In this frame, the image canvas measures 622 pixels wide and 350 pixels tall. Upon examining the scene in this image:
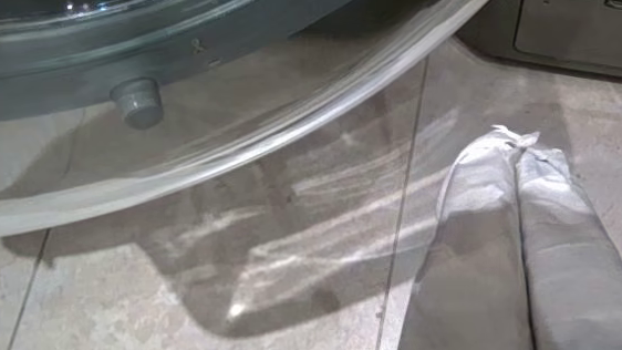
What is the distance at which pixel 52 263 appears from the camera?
741 mm

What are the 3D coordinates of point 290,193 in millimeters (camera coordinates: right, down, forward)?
(-18, 19, 729)

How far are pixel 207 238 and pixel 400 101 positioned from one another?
236 millimetres

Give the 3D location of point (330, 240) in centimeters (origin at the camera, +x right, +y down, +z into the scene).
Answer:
(2.0, 6.5, 70.5)

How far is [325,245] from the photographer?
70.5 centimetres

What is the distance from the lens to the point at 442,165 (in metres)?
0.716

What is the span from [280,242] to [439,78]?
0.236m

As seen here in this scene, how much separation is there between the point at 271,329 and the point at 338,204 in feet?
0.445

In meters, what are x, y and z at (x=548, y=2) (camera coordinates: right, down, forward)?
(0.210, -0.153, 0.621)

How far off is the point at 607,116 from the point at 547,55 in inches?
3.58

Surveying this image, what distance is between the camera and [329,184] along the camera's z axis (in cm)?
72.6

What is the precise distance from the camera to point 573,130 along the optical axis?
707mm

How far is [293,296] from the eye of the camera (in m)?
0.692

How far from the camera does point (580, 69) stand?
0.705m

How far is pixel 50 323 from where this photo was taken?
0.720 metres

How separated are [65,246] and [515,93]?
1.540ft

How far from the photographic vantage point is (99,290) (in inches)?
28.50
